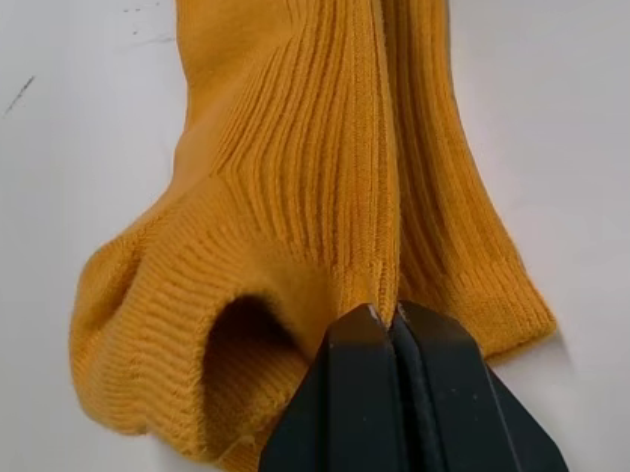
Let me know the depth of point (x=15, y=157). 19.2 cm
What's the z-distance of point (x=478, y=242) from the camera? 12.2 cm
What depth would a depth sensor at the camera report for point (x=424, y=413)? 6.5 cm
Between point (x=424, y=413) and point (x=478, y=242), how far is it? 6.4 cm
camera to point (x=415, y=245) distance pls 12.2 cm
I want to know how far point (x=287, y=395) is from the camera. 9.8 cm
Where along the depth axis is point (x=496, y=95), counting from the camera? 15.7 cm
